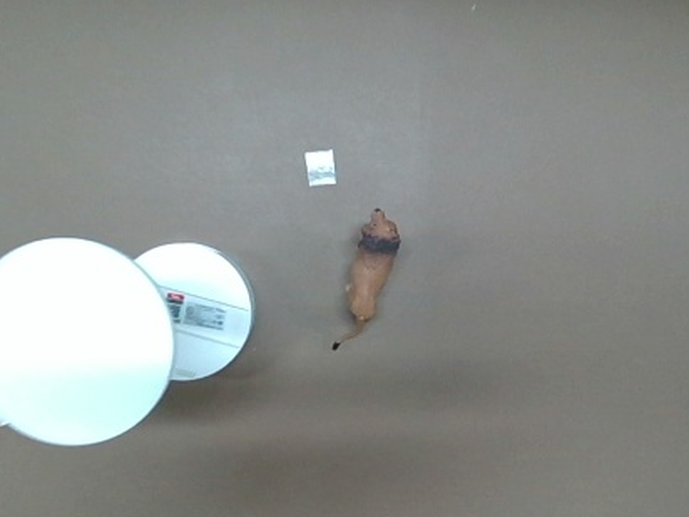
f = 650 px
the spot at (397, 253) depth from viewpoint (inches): 23.2
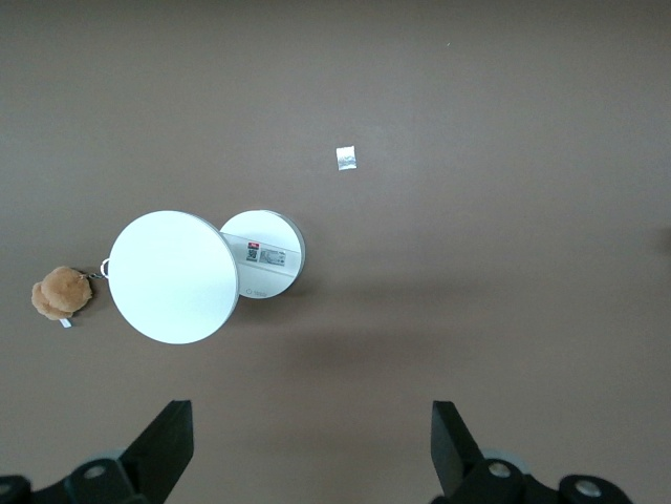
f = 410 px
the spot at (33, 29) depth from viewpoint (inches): 21.6
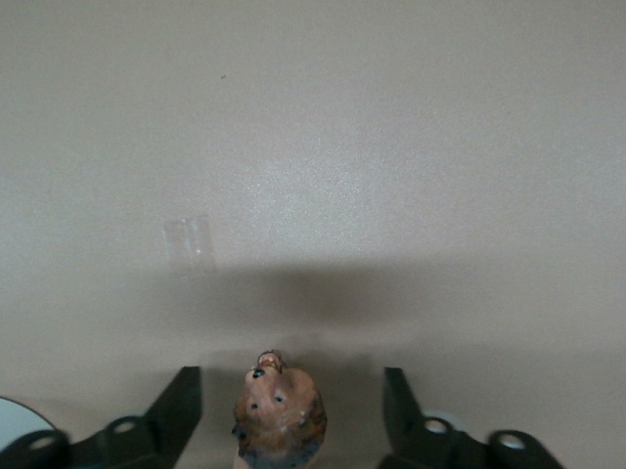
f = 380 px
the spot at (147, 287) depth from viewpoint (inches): 7.3
